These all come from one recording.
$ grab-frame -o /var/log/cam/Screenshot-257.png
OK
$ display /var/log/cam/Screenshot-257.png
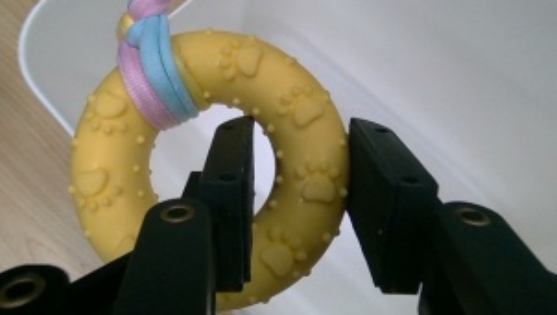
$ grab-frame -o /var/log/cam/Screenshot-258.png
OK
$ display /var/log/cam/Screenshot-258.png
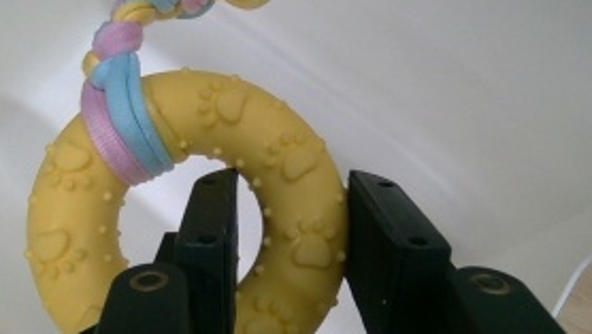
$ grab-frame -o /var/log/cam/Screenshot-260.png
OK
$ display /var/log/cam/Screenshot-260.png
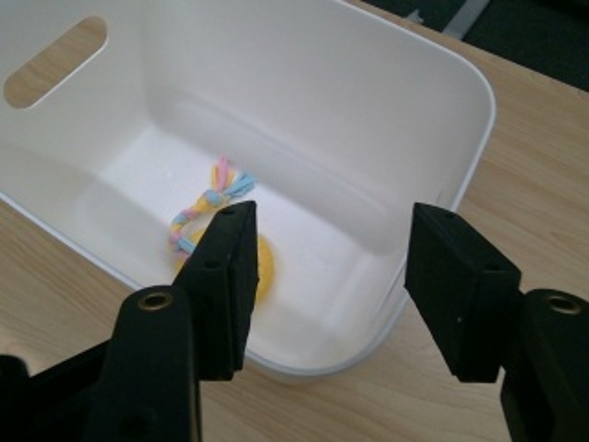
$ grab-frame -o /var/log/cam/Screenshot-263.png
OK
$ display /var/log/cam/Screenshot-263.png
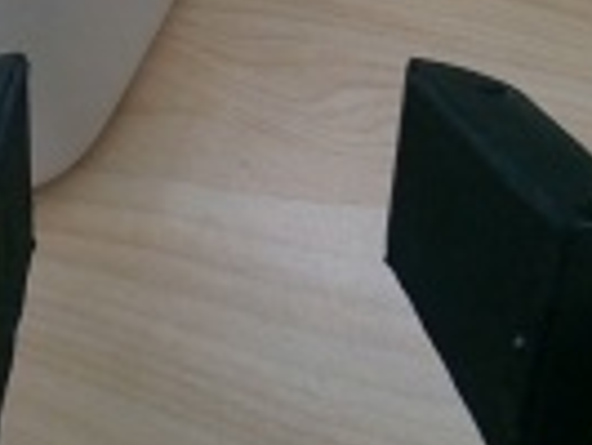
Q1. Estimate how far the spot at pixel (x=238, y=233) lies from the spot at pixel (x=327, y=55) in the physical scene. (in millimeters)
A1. 64

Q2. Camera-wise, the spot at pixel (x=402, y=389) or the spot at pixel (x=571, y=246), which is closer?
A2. spot at pixel (x=571, y=246)

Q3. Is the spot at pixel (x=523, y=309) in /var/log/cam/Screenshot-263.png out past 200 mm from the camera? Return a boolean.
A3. False

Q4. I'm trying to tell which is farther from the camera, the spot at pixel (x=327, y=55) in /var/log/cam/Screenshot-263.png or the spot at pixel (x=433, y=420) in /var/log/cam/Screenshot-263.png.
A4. spot at pixel (x=327, y=55) in /var/log/cam/Screenshot-263.png

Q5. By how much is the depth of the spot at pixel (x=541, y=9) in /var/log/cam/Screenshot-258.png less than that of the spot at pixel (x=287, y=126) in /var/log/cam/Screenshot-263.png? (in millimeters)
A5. 116

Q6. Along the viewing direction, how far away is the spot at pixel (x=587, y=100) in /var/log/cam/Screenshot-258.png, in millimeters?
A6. 177

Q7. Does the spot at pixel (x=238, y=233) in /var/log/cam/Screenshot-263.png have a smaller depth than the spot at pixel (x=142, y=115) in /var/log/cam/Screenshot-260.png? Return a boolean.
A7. True

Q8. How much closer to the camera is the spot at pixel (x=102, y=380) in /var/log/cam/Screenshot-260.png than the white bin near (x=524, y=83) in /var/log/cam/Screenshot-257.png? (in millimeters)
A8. 159

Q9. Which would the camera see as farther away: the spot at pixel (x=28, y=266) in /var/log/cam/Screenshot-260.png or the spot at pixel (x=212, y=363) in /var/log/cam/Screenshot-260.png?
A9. spot at pixel (x=28, y=266) in /var/log/cam/Screenshot-260.png

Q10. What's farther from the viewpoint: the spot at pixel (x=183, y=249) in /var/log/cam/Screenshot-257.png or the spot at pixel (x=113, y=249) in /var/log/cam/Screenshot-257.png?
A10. spot at pixel (x=113, y=249) in /var/log/cam/Screenshot-257.png

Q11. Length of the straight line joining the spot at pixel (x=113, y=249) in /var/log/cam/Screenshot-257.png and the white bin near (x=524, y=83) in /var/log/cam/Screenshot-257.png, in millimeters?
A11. 217

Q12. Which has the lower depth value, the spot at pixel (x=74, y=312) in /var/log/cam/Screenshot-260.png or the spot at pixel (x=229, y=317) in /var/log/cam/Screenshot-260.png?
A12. spot at pixel (x=229, y=317) in /var/log/cam/Screenshot-260.png

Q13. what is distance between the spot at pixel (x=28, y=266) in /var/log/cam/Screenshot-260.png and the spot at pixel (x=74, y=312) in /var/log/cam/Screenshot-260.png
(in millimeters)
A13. 55

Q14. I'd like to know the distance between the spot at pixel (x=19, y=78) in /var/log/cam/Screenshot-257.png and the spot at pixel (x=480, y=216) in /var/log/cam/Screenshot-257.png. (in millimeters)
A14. 344

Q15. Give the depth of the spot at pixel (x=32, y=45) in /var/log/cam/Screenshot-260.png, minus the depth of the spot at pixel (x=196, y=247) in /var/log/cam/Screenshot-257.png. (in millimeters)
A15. 180

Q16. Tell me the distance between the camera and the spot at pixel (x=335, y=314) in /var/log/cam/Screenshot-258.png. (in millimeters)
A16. 237

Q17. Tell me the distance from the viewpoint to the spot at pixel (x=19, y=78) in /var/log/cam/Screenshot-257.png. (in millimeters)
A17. 307

